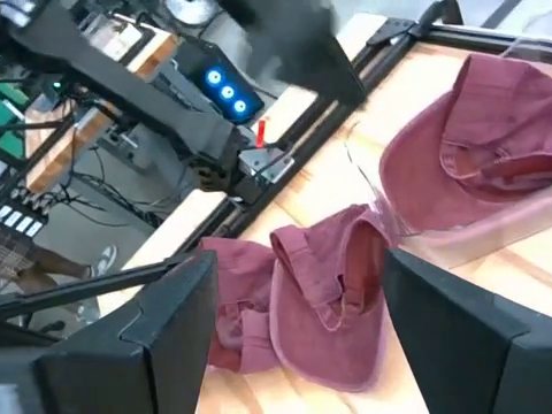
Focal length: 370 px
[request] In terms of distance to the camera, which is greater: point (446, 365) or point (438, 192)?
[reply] Point (438, 192)
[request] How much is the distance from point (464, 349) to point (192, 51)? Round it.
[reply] 86 inches
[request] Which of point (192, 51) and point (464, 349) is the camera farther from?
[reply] Point (192, 51)
